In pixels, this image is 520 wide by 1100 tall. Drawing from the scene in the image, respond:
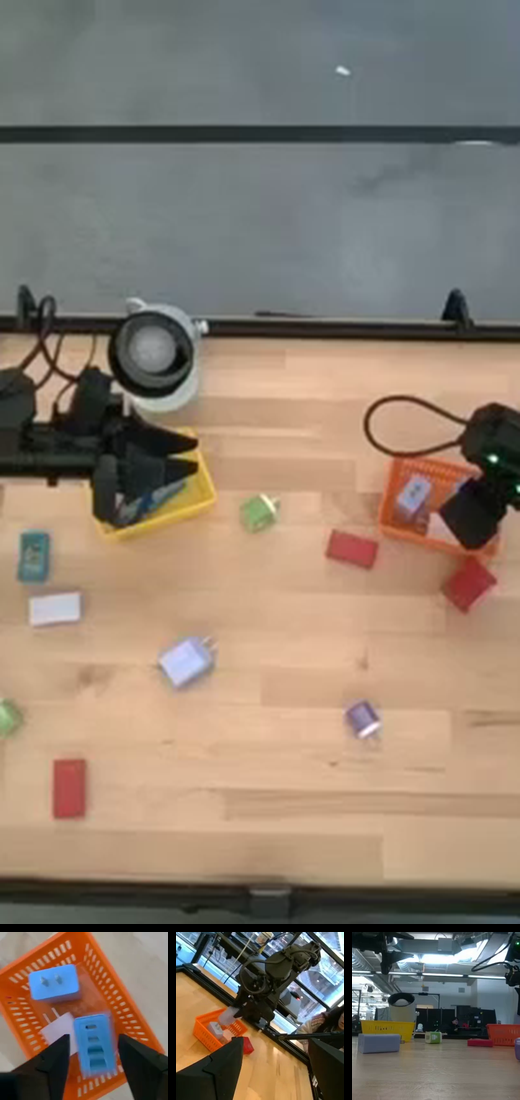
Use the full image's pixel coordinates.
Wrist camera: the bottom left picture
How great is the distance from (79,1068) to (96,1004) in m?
0.084

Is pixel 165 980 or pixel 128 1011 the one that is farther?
pixel 165 980

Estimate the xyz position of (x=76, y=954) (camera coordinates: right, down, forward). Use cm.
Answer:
(-0.9, -7.2, 17.7)

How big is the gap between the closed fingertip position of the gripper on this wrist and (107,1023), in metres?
0.029

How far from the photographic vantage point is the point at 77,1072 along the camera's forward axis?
19.0cm

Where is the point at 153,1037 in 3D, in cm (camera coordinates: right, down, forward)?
(6.1, 1.9, 13.3)

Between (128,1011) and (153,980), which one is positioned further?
(153,980)

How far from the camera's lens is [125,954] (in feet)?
0.635

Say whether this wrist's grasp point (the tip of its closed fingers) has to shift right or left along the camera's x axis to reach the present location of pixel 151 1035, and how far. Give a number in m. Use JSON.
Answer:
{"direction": "right", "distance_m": 0.051}

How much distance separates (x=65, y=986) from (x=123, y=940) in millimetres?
112

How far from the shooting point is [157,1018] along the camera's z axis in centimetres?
19.0

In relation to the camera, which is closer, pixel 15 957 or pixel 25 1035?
pixel 25 1035

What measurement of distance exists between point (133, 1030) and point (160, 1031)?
0.169 ft

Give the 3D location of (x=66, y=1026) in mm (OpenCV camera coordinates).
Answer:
(-18, 12, 163)

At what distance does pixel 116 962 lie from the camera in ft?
0.637

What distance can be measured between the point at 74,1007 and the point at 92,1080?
8.9 cm

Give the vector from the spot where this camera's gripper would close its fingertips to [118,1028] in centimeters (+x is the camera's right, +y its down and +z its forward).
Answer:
(3.5, -0.2, 8.3)

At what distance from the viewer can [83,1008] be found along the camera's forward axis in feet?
0.643

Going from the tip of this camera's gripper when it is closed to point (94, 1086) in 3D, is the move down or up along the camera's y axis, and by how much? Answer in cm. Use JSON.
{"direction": "down", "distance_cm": 5.1}

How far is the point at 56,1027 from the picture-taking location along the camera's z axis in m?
0.165

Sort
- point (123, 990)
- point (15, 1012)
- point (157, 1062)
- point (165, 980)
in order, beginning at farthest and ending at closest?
1. point (165, 980)
2. point (15, 1012)
3. point (123, 990)
4. point (157, 1062)

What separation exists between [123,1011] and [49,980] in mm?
82

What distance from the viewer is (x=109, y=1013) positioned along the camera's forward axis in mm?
194

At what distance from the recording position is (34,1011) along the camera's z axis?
19.5cm

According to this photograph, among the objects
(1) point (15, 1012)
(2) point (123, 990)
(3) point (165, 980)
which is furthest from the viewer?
(3) point (165, 980)

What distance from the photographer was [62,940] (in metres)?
0.148

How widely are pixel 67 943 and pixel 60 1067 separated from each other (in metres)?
0.137
